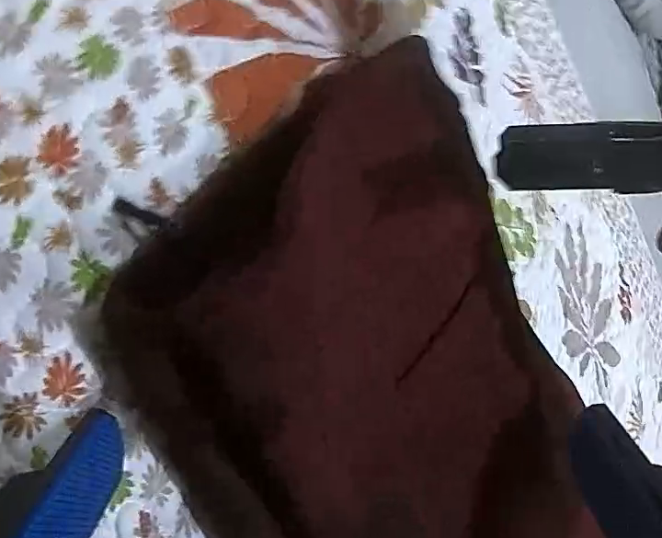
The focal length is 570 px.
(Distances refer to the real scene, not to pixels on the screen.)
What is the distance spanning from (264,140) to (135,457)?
0.377ft

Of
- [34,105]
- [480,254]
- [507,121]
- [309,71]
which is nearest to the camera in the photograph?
[34,105]

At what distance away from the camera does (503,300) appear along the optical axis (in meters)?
0.278

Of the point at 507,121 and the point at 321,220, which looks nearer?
the point at 321,220

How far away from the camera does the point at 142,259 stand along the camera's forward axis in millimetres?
159

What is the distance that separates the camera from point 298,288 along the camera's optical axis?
0.489 ft

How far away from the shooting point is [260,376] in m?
0.140

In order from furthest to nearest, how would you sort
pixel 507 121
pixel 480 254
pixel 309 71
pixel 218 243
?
pixel 507 121 → pixel 480 254 → pixel 309 71 → pixel 218 243

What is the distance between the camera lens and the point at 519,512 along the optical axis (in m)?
0.284

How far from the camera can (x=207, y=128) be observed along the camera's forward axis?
0.587ft

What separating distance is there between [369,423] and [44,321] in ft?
0.378

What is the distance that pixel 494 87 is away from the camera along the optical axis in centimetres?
43.7

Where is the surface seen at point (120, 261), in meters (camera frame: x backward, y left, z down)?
(-0.156, 0.061, -0.002)

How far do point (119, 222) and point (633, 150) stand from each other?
0.169 meters

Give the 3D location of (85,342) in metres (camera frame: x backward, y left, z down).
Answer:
(-0.147, 0.069, 0.021)

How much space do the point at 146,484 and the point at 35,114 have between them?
11.3cm

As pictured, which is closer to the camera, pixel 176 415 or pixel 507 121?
pixel 176 415

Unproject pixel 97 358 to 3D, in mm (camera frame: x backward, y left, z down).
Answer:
(-149, 66, 26)

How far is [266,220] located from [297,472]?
0.240 feet

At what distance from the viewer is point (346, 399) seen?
187 mm

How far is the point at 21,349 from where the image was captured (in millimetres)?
134

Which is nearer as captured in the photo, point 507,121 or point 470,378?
point 470,378

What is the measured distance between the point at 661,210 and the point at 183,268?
3.693 feet
